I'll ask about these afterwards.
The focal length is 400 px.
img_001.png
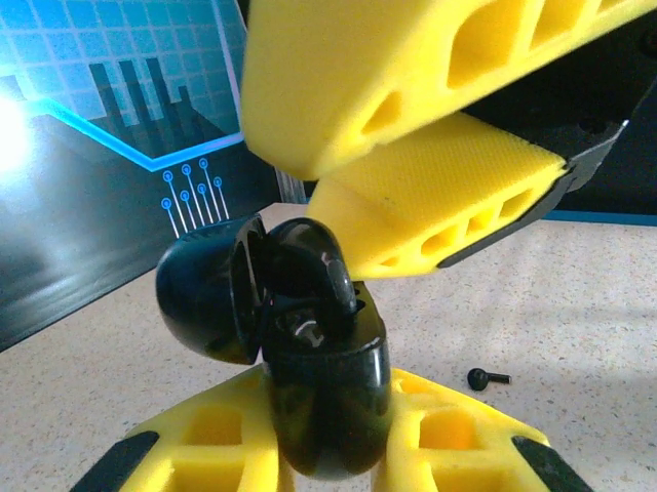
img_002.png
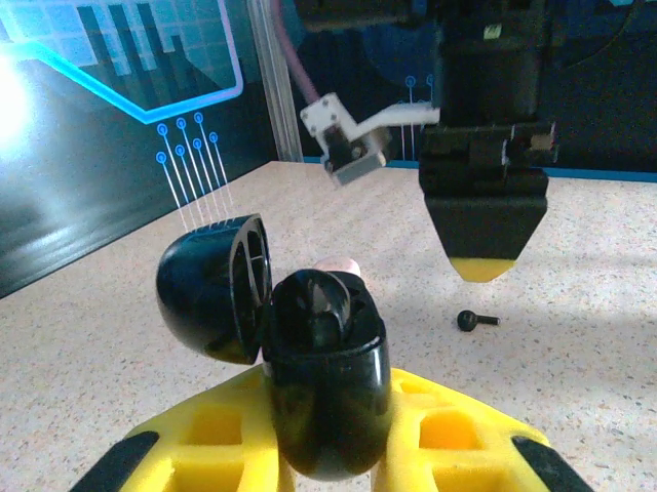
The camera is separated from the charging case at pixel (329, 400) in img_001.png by 55 mm.
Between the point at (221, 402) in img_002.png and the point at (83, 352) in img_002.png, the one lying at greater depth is the point at (83, 352) in img_002.png.
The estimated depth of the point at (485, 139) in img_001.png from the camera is 96 mm.
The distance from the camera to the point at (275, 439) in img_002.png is 61 mm.
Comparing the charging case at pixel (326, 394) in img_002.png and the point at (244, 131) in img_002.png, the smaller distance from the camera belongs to the charging case at pixel (326, 394) in img_002.png.
